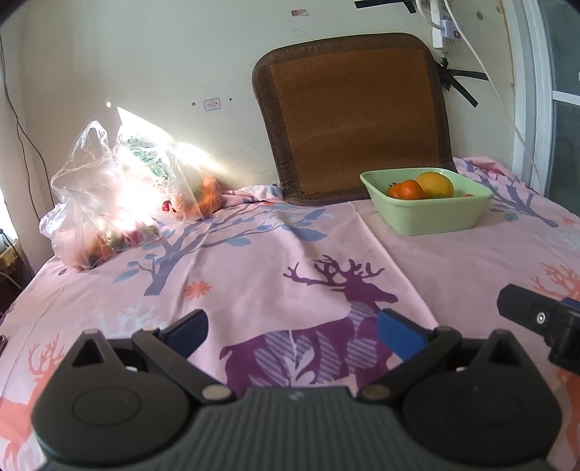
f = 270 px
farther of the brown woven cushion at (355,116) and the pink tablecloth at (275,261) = The brown woven cushion.
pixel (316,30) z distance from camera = 401 millimeters.
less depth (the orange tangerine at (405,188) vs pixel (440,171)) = The orange tangerine at (405,188).
